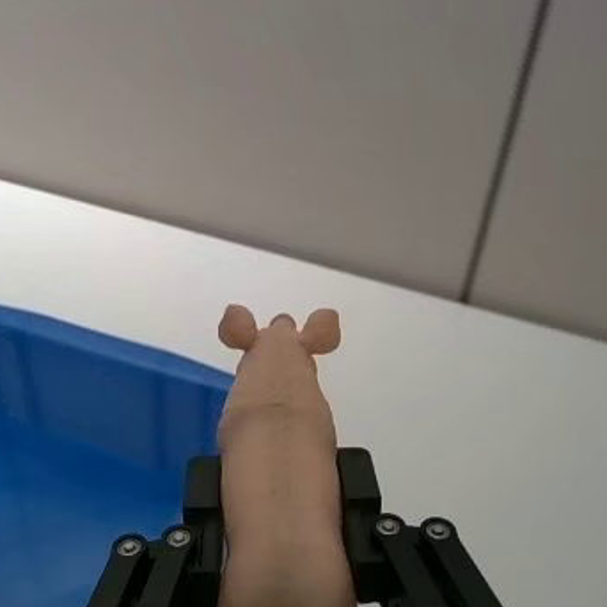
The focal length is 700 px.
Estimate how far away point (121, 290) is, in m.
0.483
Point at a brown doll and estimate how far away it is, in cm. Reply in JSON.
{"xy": [286, 567], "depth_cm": 14.0}
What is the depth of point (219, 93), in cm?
50.2
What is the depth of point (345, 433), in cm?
38.7
